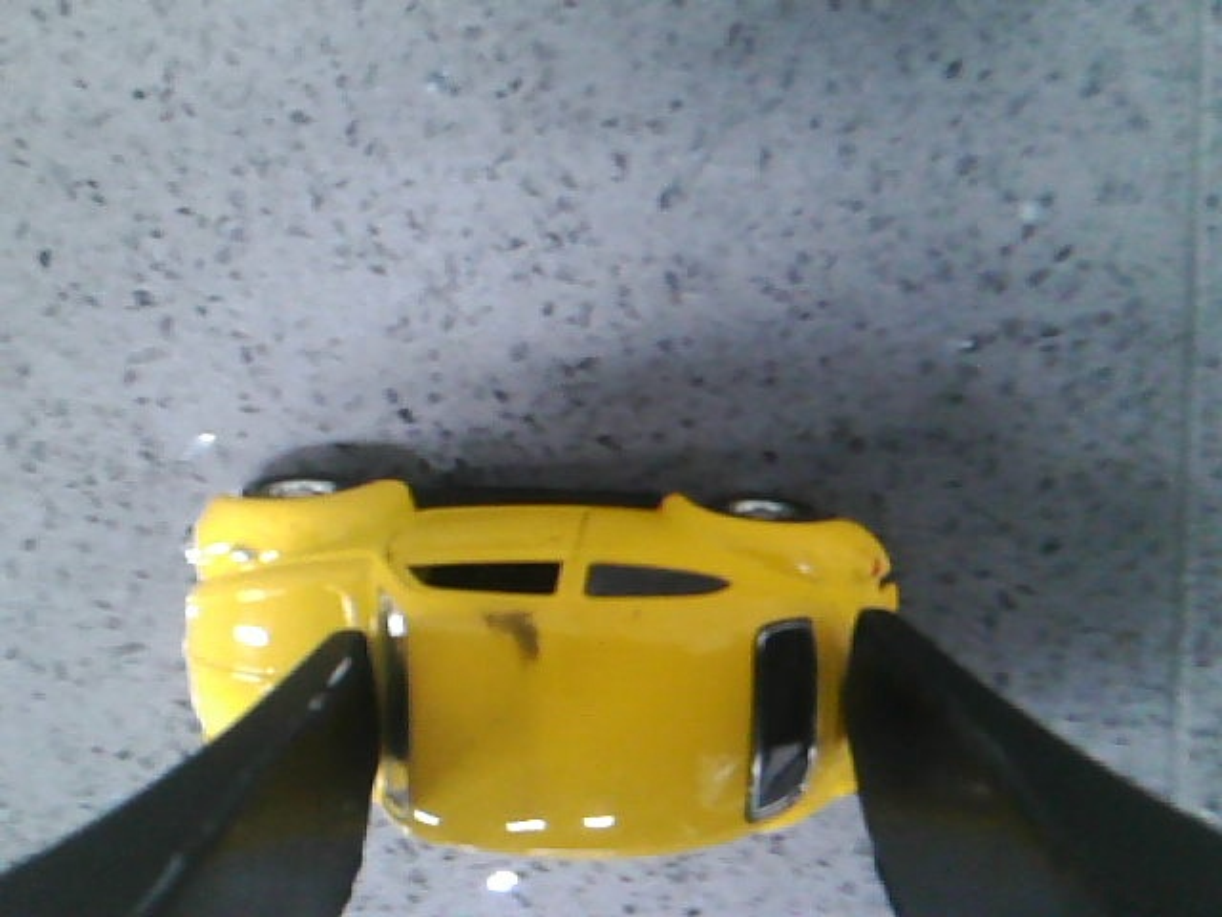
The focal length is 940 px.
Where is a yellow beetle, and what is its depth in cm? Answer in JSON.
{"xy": [608, 679], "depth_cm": 10.8}
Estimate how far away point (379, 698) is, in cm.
11.0
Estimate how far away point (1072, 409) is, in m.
0.143
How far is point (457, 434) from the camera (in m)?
0.148
